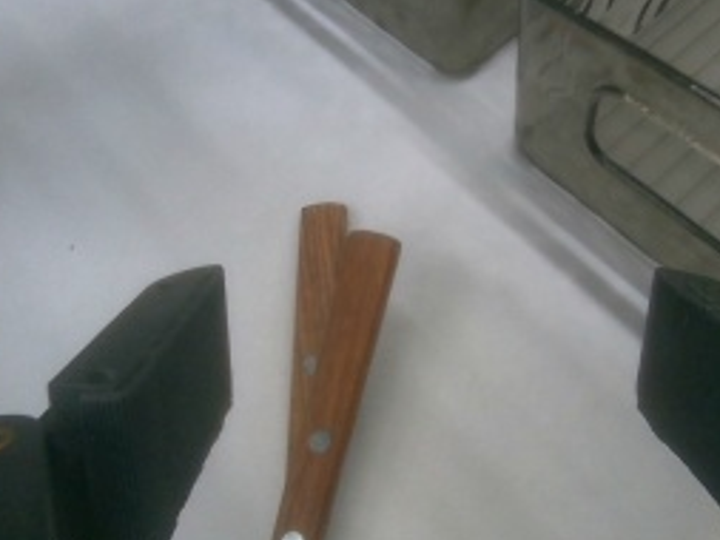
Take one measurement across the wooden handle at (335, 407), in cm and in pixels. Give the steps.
True size ~ 1.7 cm
Opposite edges: (300, 398), (358, 414)
Size in the image = sqrt((358 - 300)**2 + (414 - 398)**2) = 60 px
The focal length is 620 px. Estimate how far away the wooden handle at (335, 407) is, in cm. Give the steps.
Depth = focal length * true size / size in the image = 620 * 1.7 / 60 = 17.6 cm
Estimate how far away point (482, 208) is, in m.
0.22
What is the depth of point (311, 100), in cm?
25.4
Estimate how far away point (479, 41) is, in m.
0.23
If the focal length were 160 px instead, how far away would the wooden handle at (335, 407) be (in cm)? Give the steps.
Depth = focal length * true size / size in the image = 160 * 1.7 / 60 = 4.5 cm
